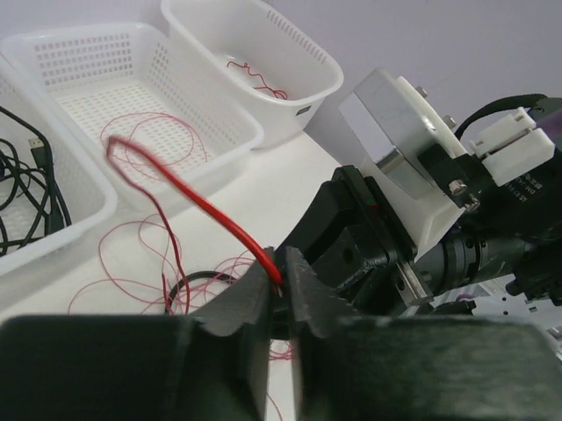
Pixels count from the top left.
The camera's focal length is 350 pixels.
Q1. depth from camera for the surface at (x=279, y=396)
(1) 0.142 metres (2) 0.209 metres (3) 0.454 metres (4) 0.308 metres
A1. (3) 0.454 metres

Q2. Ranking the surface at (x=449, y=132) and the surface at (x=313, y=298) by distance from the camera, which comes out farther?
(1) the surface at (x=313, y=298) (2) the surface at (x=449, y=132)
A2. (2) the surface at (x=449, y=132)

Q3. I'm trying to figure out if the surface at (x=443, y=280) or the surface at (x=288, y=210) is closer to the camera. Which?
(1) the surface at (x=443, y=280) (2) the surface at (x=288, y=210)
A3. (1) the surface at (x=443, y=280)

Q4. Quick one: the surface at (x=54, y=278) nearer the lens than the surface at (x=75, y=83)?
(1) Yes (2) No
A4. (1) Yes

